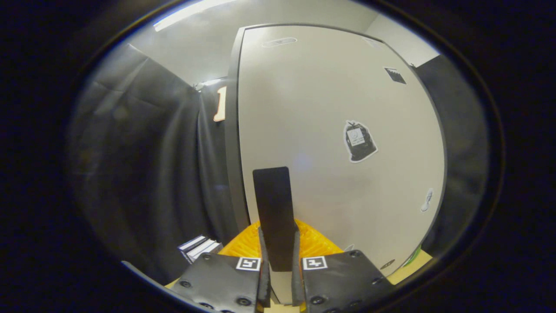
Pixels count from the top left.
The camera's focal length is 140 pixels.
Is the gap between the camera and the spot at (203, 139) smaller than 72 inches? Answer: yes
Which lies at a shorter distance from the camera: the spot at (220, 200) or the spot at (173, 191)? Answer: spot at (173, 191)
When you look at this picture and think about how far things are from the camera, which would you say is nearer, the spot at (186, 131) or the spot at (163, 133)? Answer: spot at (163, 133)
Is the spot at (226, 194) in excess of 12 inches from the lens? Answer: yes
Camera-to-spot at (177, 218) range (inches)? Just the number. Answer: 21
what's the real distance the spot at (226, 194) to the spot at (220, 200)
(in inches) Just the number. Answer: 2
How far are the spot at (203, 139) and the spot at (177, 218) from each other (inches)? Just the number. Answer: 21
